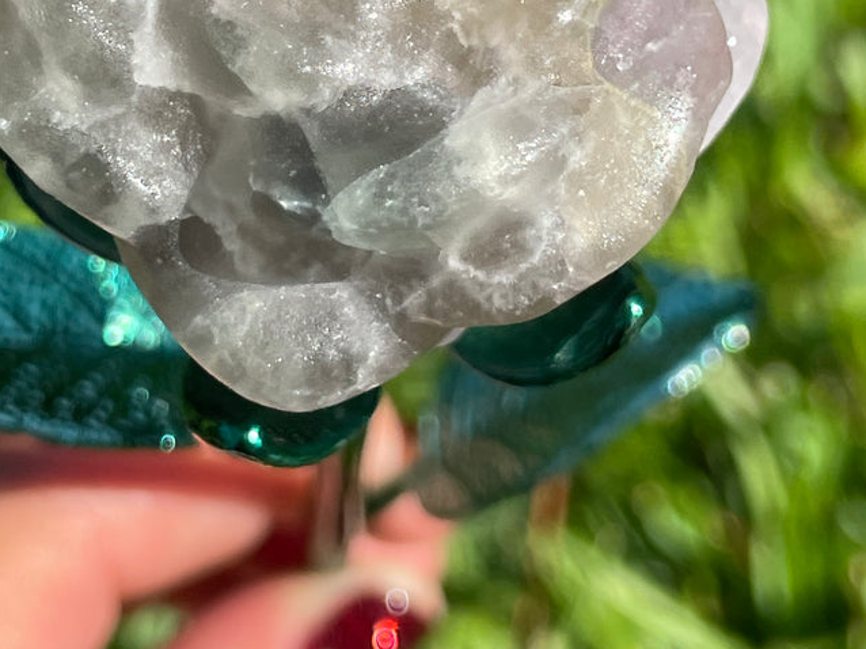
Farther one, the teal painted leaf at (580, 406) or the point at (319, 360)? That would be the teal painted leaf at (580, 406).
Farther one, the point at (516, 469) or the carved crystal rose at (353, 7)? That would be the point at (516, 469).
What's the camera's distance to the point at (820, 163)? Looks like 24.9 cm.
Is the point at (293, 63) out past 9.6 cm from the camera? Yes.
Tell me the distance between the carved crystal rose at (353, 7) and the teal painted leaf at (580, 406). Somewhere around 5.3 cm.
